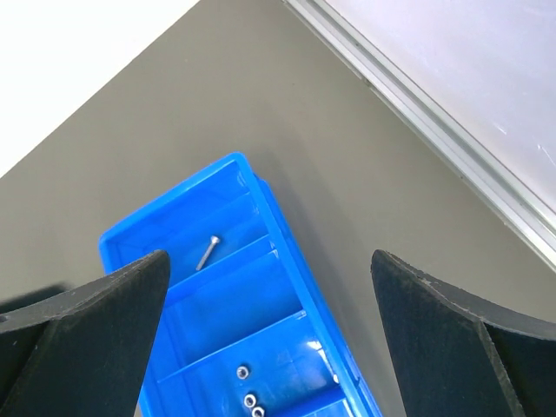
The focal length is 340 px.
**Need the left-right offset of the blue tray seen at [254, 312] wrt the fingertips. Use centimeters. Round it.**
left by 2

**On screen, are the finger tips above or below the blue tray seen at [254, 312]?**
above

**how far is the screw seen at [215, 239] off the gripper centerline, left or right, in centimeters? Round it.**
left by 7

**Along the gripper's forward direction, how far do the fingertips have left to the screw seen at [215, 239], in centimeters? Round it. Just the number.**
17

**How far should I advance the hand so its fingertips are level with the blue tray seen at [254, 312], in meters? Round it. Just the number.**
0.08

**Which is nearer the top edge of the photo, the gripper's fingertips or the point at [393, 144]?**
the point at [393, 144]

